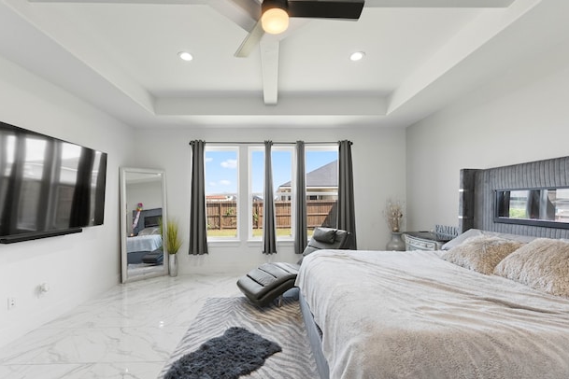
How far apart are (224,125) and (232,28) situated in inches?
85.3

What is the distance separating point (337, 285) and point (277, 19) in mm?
1594

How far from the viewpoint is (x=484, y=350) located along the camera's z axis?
1012 millimetres

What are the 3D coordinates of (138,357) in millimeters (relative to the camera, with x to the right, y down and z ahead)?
(-1164, 1339, 2063)

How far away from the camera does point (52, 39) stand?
6.56 ft

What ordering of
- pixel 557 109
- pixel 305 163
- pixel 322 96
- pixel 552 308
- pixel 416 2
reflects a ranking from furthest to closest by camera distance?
pixel 305 163
pixel 322 96
pixel 557 109
pixel 416 2
pixel 552 308

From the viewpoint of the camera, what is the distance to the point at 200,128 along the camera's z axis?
4.46m

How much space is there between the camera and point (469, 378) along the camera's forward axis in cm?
97

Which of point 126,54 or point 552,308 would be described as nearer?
point 552,308

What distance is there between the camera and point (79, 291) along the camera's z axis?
311 cm

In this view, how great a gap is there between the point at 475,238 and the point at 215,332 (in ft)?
8.18

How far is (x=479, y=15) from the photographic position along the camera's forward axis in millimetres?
2124

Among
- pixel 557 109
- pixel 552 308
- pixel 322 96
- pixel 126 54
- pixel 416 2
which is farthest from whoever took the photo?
pixel 322 96

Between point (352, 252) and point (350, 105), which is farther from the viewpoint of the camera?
point (350, 105)

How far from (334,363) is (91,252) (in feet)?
11.4

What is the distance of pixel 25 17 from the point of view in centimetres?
178

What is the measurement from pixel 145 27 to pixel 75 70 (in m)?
0.85

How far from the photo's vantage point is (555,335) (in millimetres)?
1059

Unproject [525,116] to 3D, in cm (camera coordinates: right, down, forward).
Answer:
(223, -68, 247)

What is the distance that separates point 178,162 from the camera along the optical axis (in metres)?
4.48

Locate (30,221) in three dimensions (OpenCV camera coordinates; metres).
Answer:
(-2.35, 0.30, 2.38)

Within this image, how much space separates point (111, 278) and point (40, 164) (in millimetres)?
2013
